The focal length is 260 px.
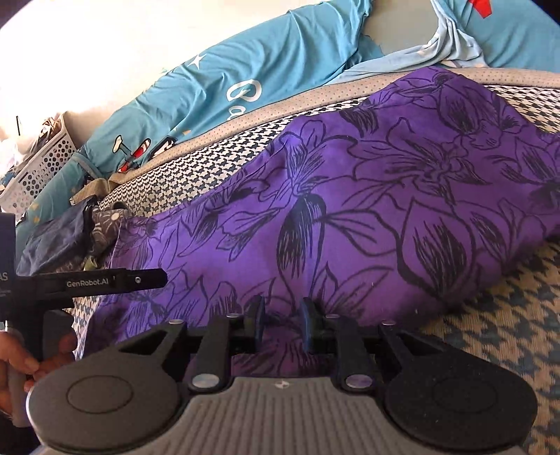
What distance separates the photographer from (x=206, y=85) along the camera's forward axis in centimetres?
41.9

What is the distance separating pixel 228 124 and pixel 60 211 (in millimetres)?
549

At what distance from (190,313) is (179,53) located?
58.0cm

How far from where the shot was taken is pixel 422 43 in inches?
10.78

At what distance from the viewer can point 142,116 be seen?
501 millimetres

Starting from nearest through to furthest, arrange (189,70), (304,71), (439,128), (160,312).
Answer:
1. (439,128)
2. (160,312)
3. (304,71)
4. (189,70)

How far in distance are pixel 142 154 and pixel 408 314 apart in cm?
66.4

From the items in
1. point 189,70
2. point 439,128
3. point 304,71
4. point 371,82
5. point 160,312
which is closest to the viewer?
point 439,128

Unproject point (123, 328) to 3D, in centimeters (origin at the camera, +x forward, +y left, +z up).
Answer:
(23.2, 16.8, -9.0)

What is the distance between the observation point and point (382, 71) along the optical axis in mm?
314

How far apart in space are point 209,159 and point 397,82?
0.317 m

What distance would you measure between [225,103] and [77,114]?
632 mm

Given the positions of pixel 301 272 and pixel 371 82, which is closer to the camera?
pixel 301 272

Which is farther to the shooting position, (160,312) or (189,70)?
(189,70)

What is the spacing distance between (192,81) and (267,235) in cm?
40.7

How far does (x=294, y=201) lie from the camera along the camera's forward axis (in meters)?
0.222

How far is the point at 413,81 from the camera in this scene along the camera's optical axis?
0.666 ft

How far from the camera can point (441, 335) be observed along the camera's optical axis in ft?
0.419

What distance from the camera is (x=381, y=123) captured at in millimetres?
196

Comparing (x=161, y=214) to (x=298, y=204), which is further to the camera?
(x=161, y=214)

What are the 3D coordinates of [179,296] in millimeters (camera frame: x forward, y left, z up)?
(231, 96, -49)

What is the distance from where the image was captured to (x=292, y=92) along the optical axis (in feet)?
1.287

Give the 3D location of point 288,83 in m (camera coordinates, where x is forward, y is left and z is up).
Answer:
(0.388, -0.013, 0.276)
